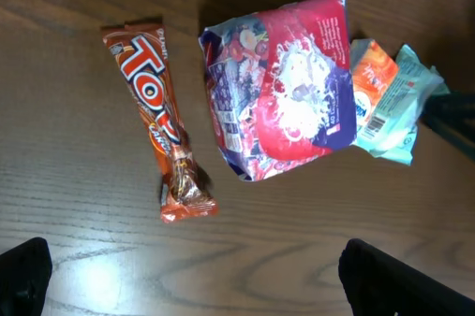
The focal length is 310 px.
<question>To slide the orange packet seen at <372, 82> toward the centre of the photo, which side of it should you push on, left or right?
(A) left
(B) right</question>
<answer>B</answer>
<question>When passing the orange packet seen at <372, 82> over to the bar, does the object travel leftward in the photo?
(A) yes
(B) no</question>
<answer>A</answer>
